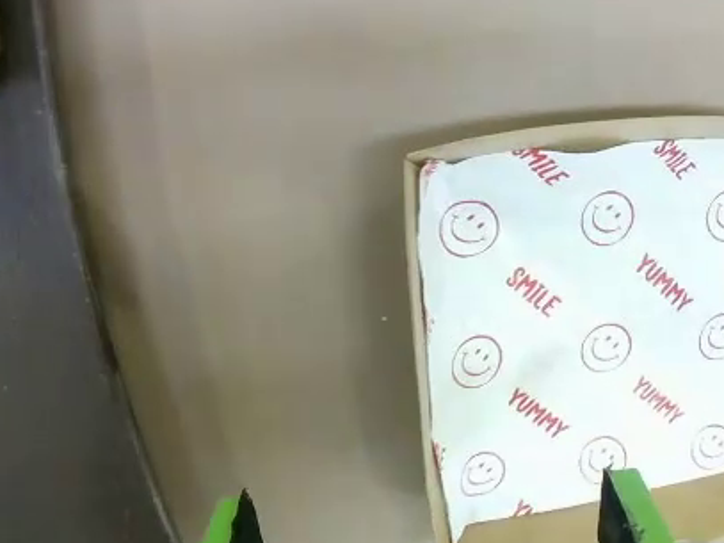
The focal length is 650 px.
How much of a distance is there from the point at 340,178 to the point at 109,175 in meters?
0.07

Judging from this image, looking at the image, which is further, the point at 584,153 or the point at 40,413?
the point at 40,413

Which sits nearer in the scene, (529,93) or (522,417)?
(529,93)

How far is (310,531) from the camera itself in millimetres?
221

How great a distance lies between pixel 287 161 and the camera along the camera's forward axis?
0.19 metres

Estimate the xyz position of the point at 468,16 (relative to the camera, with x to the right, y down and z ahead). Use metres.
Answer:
(0.030, -0.074, 0.175)

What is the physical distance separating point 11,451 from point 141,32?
15.4 centimetres

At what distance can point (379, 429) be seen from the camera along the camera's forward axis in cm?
21.0

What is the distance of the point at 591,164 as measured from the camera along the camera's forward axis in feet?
0.61

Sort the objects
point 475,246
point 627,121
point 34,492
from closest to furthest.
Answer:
1. point 627,121
2. point 475,246
3. point 34,492

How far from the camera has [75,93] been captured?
0.18m

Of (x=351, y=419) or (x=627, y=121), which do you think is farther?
(x=351, y=419)

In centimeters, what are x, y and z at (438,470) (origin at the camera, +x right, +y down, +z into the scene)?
(2.3, 6.2, 19.4)

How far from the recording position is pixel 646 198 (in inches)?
7.43

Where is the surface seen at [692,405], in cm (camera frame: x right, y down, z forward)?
(12.0, 4.8, 21.0)

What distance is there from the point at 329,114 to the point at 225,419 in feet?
0.34

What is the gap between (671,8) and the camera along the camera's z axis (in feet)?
0.57

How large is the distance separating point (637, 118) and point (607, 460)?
0.403ft

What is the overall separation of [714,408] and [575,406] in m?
0.06

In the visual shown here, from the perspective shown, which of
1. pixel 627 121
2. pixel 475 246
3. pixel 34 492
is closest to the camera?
pixel 627 121

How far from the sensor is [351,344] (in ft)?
0.66

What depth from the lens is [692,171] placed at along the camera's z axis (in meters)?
0.19

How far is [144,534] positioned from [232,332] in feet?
0.30
